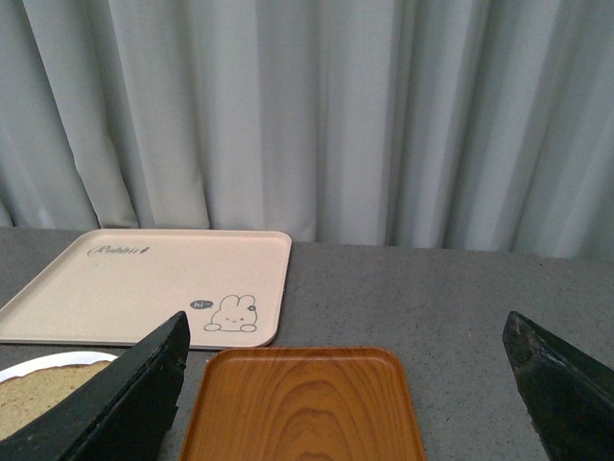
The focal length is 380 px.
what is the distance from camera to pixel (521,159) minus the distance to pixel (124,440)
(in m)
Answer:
Roughly 0.519 m farther from the camera.
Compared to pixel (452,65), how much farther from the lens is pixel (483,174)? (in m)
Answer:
Estimated 0.085 m.
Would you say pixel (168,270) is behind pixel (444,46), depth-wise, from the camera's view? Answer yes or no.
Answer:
yes
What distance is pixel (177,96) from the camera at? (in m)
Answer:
The camera is 0.567 m from pixel (177,96).
